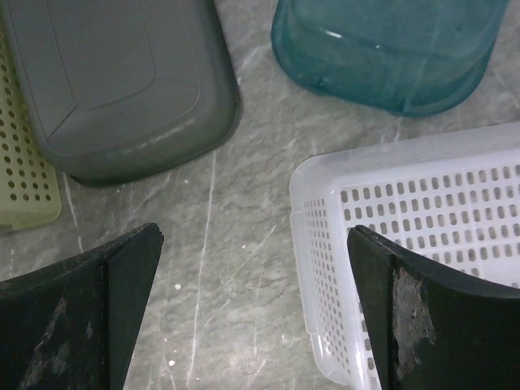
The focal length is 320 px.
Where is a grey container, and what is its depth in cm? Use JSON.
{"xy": [128, 85], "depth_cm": 34.8}
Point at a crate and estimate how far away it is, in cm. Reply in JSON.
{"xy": [29, 192], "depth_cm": 37.9}
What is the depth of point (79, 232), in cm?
41.6
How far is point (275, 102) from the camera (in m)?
0.390
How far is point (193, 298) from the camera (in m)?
0.393
